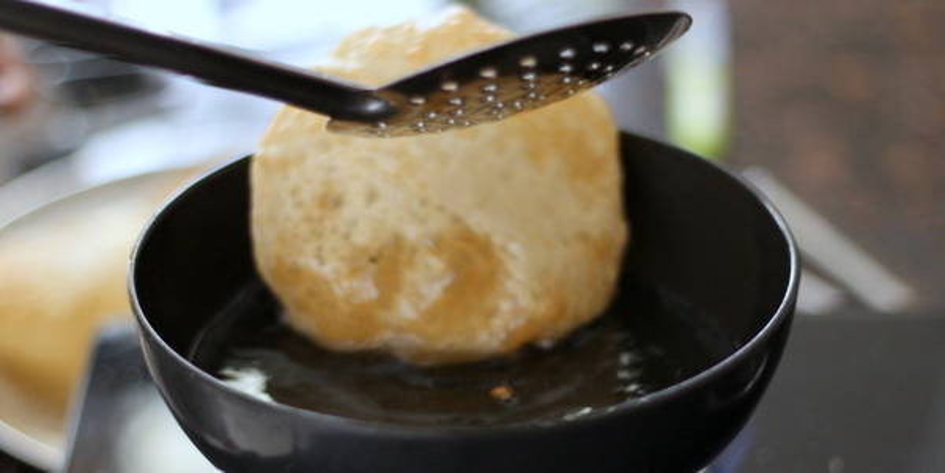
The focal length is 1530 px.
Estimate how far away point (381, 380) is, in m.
0.499
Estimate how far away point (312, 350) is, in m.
0.520
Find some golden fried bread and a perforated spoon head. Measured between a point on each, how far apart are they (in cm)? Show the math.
Golden fried bread: pixel (440, 216), depth ≈ 50.6 cm
Perforated spoon head: pixel (517, 76), depth ≈ 45.8 cm
Difference in the image plane ≈ 4.8 cm
Depth difference = 50.6 − 45.8 = 4.8 cm
Distance = √(difference in the image plane² + depth difference²) = √(4.8² + 4.8²) = 6.8 cm
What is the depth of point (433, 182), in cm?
50.8
